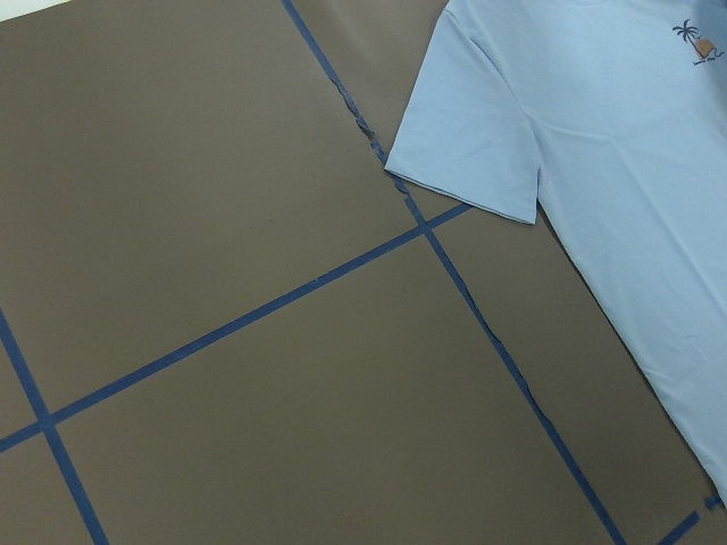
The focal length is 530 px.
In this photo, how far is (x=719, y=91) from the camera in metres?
0.705

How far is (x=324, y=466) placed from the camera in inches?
19.03

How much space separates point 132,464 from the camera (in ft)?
1.492

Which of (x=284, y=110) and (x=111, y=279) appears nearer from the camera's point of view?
(x=111, y=279)

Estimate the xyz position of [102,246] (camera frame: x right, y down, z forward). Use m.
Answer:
(-0.248, -0.027, 0.500)

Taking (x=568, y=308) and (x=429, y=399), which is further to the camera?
(x=568, y=308)

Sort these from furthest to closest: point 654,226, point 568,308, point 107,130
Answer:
point 654,226
point 568,308
point 107,130

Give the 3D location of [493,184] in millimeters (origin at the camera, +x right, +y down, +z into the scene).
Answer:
(146, -103, 598)

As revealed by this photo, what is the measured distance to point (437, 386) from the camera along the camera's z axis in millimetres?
523

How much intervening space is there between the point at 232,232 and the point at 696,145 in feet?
1.927

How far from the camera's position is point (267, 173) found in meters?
0.553

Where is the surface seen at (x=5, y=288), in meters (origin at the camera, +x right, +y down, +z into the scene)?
(-0.324, 0.012, 0.474)

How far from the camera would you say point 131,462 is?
0.455 meters

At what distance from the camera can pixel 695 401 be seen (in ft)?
1.873

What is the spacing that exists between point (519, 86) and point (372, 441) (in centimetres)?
45.1

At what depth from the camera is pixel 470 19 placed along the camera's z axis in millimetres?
659

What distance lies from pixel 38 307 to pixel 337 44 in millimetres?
420

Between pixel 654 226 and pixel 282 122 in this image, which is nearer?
pixel 282 122

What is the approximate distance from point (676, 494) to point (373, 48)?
1.925 feet

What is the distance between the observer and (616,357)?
0.569 meters

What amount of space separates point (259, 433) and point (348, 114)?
0.351 metres

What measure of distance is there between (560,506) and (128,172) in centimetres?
53.7

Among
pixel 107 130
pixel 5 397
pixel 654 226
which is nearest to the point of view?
pixel 5 397
